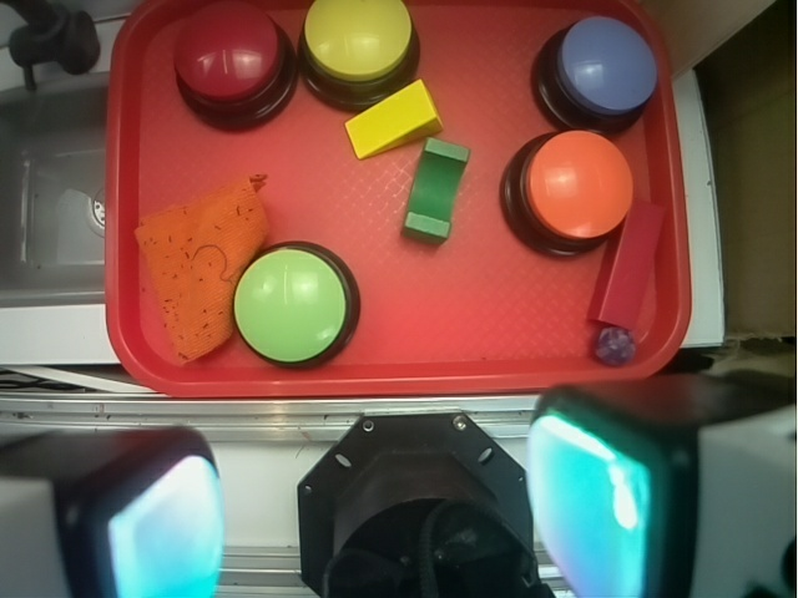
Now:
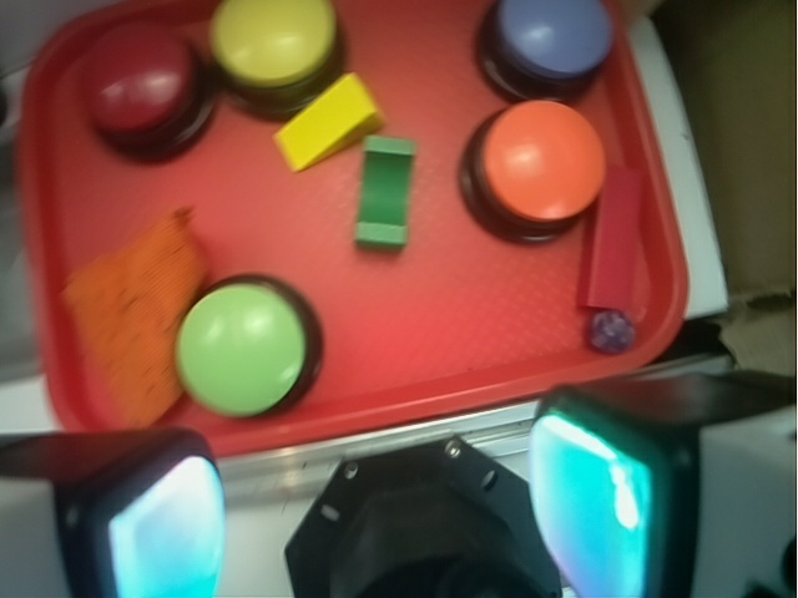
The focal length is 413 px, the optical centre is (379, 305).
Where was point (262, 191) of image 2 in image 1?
[325, 171]
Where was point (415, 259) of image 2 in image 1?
[452, 254]
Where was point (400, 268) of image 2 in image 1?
[437, 259]
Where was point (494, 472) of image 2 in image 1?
[491, 450]
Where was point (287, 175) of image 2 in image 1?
[350, 160]
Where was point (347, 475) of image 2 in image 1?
[364, 429]
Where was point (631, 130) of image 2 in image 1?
[661, 169]
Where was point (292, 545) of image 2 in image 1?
[305, 482]
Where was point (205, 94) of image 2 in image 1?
[288, 76]
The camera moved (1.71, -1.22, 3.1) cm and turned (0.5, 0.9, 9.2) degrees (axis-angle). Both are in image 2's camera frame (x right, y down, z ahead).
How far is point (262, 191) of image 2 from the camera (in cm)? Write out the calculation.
Match in image 1: (325, 171)
Lens distortion: small
Without the rotation = (325, 171) rotated by (-0.5, -0.9, -9.2) degrees = (298, 185)
Shift in x = 298 - 262 = 36 px
Pixels from centre = 298 - 379 = -81 px
Depth = (focal length × move right - pixels from centre × move ahead) / shift = (413 × 1.71 - (-81) × 3.1) / 36 = (706.23 - (-251.1)) / 36 = 957.33 / 36 = 26.6 cm
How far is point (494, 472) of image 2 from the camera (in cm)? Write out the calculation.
Match in image 1: (491, 450)
Lens distortion: small
Without the rotation = (491, 450) rotated by (-0.5, -0.9, -9.2) degrees = (506, 434)
Shift in y = 434 - 472 = -38 px
Pixels from centre = 434 - 305 = 129 px
Depth = (focal length × move down - pixels from centre × move ahead) / shift = (413 × (-1.22) - 129 × 3.1) / (-38) = (-503.86 - 399.9) / (-38) = -903.76 / (-38) = 23.8 cm
